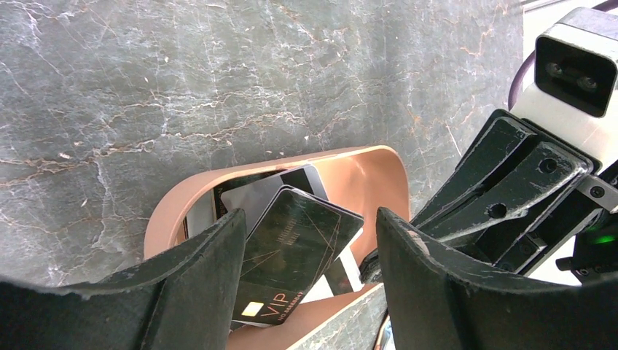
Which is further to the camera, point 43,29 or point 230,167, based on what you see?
point 230,167

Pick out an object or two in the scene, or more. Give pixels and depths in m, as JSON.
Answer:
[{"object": "salmon-pink oval tray", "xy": [372, 171], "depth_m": 0.266}, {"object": "thin dark credit cards", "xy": [295, 255], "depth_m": 0.162}]

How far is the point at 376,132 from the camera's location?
0.973ft

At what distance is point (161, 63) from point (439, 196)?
0.17 metres

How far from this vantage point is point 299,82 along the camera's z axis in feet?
0.75

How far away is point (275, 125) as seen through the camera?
8.43 inches

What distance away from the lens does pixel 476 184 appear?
0.583 ft

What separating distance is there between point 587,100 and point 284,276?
0.18 metres

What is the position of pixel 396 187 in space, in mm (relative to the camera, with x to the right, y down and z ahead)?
(67, 9, 255)

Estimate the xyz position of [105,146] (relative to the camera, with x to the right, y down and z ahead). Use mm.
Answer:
(-97, -13, 145)

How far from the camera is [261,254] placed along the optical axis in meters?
0.16

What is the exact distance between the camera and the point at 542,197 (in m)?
0.16

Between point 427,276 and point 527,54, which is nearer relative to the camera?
point 427,276

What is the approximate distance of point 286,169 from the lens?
0.16 meters

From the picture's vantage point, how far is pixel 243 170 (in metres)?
0.15

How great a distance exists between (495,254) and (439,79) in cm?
26.3

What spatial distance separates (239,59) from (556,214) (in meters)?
0.21
